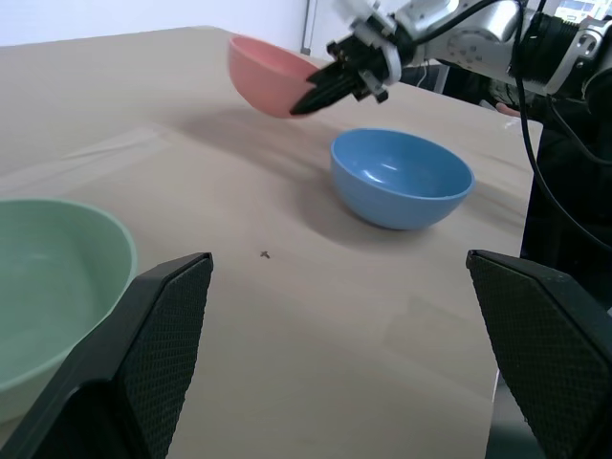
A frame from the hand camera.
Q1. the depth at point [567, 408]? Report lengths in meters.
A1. 0.065 m

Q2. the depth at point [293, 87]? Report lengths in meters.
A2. 0.408 m

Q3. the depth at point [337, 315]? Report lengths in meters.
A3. 0.261 m

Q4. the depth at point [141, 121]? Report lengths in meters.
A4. 0.460 m

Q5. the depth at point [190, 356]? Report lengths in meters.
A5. 0.084 m

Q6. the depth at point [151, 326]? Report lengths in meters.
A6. 0.065 m

